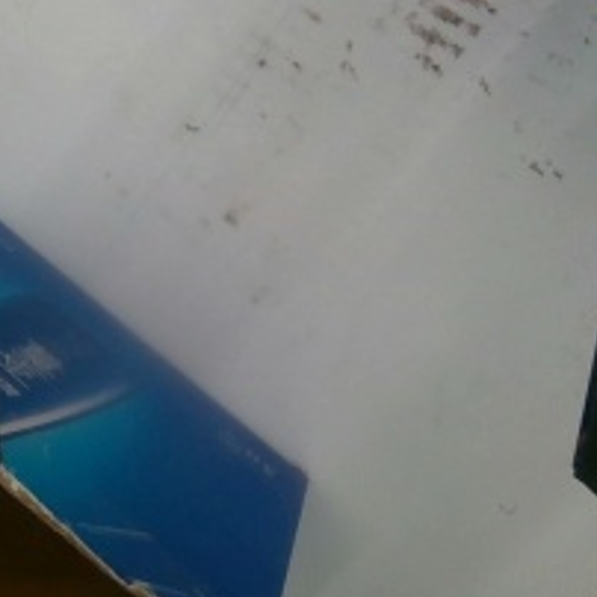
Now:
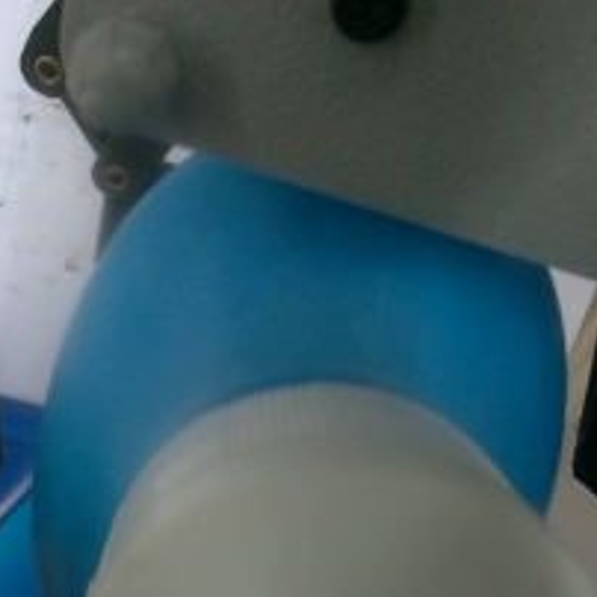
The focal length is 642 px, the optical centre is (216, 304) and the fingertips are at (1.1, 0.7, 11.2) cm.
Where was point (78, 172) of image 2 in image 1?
[284, 134]
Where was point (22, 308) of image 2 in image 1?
[164, 234]
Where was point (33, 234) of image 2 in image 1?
[211, 172]
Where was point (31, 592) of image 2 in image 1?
[109, 491]
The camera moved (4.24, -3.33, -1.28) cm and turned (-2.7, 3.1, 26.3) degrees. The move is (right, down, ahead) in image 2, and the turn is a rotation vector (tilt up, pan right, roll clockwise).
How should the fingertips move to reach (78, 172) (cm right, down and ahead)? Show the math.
In image 1: (284, 134)
Lens distortion: small
Corrected for the turn = (284, 134) rotated by (2.7, -3.1, -26.3) degrees = (161, 97)
Disparity in x = 161 − 78 = 83 px
Pixels from centre = 161 − 216 = -55 px
Depth = (focal length × move right − pixels from centre × move ahead) / disparity = (642 × 4.24 − (-55) × (-1.28)) / 83 = (2722.08 − 70.4) / 83 = 2651.68 / 83 = 31.9 cm
Right of the camera = (x − centre x) × depth / focal length = (78 − 216) × 31.9 / 642 = -6.9 cm
Down from the camera = (y − centre y) × depth / focal length = (172 − 304) × 31.9 / 642 = -6.6 cm
From the fingertips = (right, down, depth) − fingertips = (-6.9, -6.6, 31.9) − (1.1, 0.7, 11.2) = (-8.0, -7.3, 20.7) cm
Would the fingertips close on that exact spot? no
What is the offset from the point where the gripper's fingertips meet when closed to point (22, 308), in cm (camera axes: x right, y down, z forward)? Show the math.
In image 1: (164, 234)
Lens distortion: small
Corrected for the turn = (164, 234) rotated by (2.7, -3.1, -26.3) degrees = (97, 242)
Disparity in x = 97 − 22 = 75 px
Pixels from centre = 97 − 216 = -119 px
Depth = (focal length × move right − pixels from centre × move ahead) / disparity = (642 × 4.24 − (-119) × (-1.28)) / 75 = (2722.08 − 152.32) / 75 = 2569.76 / 75 = 34.3 cm
Right of the camera = (x − centre x) × depth / focal length = (22 − 216) × 34.3 / 642 = -10.4 cm
Down from the camera = (y − centre y) × depth / focal length = (308 − 304) × 34.3 / 642 = 0.2 cm
From the fingertips = (right, down, depth) − fingertips = (-10.4, 0.2, 34.3) − (1.1, 0.7, 11.2) = (-11.5, -0.5, 23.1) cm
Would the fingertips close on that exact spot? no
